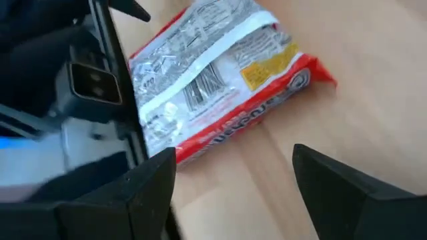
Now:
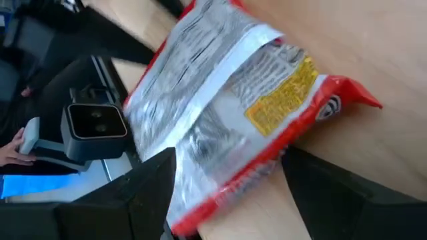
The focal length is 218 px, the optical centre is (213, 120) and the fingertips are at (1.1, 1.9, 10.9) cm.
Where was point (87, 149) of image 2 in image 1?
[80, 107]
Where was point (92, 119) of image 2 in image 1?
[91, 80]
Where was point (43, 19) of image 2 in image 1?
out of view
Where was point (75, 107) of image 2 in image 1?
[77, 65]
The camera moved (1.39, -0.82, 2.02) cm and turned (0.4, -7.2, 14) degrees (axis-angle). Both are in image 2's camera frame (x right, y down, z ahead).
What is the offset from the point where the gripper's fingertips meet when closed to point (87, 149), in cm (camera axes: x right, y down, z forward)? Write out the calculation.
Same point in image 1: (80, 107)
Lens distortion: small
With the camera's turn undone = (80, 107) rotated by (-0.4, 7.2, -14) degrees = (116, 137)
Shift in x = 116 - 87 = 29 px
Pixels from centre = 116 - 213 = -97 px
Depth = (focal length * move right - pixels from centre * move ahead) / shift = (218 * 1.39 - (-97) * 2.02) / 29 = (303.02 - (-195.94)) / 29 = 498.96 / 29 = 17.2 cm
Right of the camera ≈ -10.1 cm
Down from the camera ≈ 2.3 cm
From the fingertips = (right, down, depth) - fingertips = (-10.1, 2.3, 17.2) - (1.1, 1.9, 10.9) = (-11.2, 0.4, 6.3) cm
If I closed now, would that point be between the fingertips? no
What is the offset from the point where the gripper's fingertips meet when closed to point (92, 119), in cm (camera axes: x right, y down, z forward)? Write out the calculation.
Same point in image 1: (91, 80)
Lens distortion: small
With the camera's turn undone = (91, 80) rotated by (-0.4, 7.2, -14) degrees = (119, 110)
Shift in x = 119 - 92 = 27 px
Pixels from centre = 119 - 213 = -94 px
Depth = (focal length * move right - pixels from centre * move ahead) / shift = (218 * 1.39 - (-94) * 2.02) / 27 = (303.02 - (-189.88)) / 27 = 492.9 / 27 = 18.3 cm
Right of the camera = (x - centre x) * depth / focal length = (92 - 213) * 18.3 / 218 = -10.2 cm
Down from the camera = (y - centre y) * depth / focal length = (119 - 120) * 18.3 / 218 = -0.1 cm
From the fingertips = (right, down, depth) - fingertips = (-10.2, -0.1, 18.3) - (1.1, 1.9, 10.9) = (-11.3, -2.0, 7.4) cm
If I closed now, would that point be between the fingertips? no
